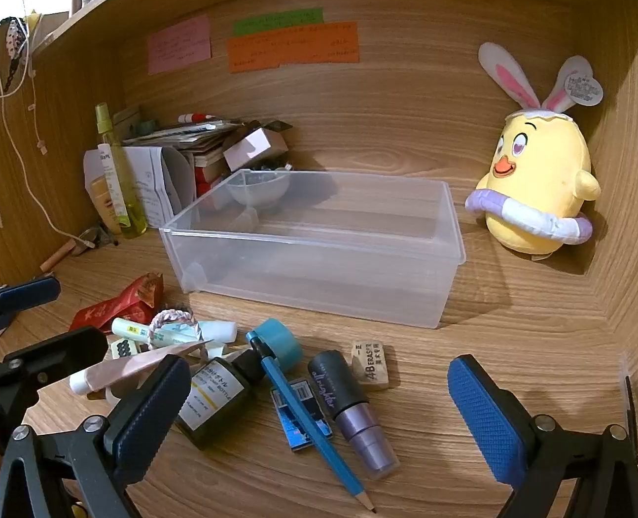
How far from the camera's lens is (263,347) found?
7.56 inches

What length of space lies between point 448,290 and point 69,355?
23.8cm

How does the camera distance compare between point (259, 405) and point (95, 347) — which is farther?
point (259, 405)

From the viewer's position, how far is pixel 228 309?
27.8 cm

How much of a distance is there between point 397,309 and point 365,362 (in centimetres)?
5.5

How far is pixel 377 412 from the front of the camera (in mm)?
181

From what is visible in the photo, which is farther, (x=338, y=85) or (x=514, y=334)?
(x=338, y=85)

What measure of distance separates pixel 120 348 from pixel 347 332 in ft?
0.650

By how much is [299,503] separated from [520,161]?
1.180 feet

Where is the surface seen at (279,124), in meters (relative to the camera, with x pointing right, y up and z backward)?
(-0.058, 0.200, -0.421)

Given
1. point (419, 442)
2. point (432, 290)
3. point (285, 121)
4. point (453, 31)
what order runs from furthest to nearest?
point (285, 121) > point (453, 31) > point (432, 290) > point (419, 442)

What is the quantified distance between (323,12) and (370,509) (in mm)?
533

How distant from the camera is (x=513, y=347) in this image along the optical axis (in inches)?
8.28

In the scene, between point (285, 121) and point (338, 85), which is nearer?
point (338, 85)

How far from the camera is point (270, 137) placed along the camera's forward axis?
410 millimetres

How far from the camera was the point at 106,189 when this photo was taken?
38.5cm

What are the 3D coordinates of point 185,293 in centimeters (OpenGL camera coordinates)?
(-14.1, -3.5, -29.8)

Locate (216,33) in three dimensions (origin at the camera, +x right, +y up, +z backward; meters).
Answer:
(-0.165, 0.370, -0.376)

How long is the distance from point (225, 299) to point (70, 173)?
1.355ft

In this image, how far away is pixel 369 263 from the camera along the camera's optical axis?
0.713 feet

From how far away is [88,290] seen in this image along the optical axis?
313 millimetres

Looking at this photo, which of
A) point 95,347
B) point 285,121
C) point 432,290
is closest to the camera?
point 95,347

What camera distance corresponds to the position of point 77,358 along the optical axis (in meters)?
0.100
